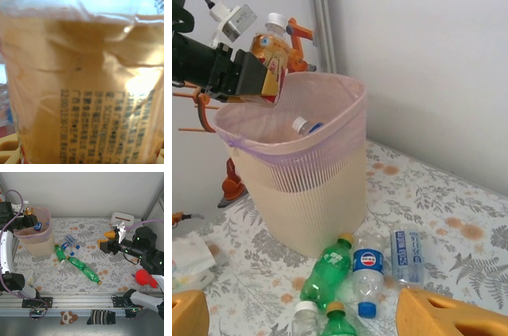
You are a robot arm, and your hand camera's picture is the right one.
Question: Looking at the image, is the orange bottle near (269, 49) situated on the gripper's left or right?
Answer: left

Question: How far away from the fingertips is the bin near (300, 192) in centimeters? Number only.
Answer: 43.4

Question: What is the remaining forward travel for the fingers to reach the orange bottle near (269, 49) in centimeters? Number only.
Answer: 42.8

